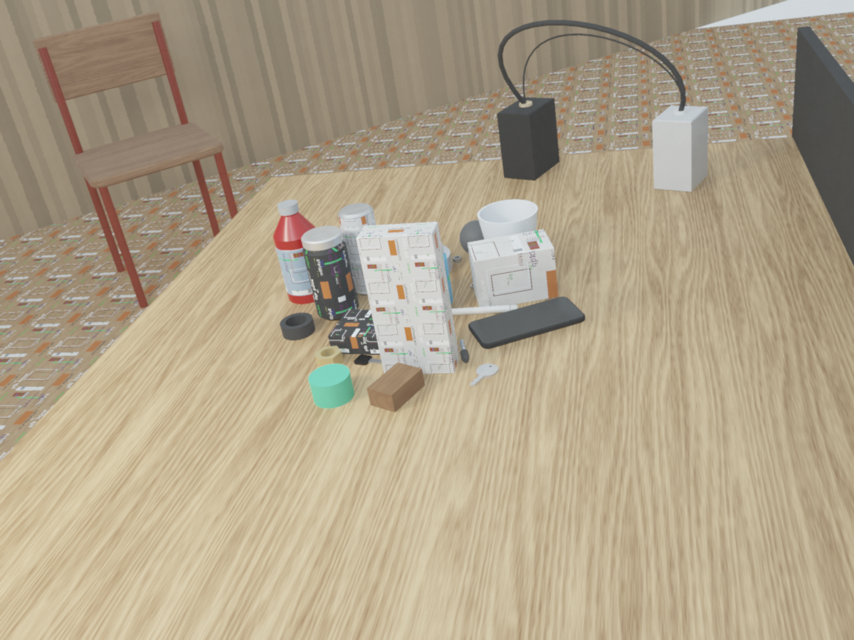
- the plug at 464,352 range from camera: 1.13 m
- the pen at 483,310 to the jar at 329,272 dist: 0.22 m
- distance from pixel 413,295 to the plug at 464,352: 0.12 m
- the pen at 483,310 depth estimate: 1.23 m
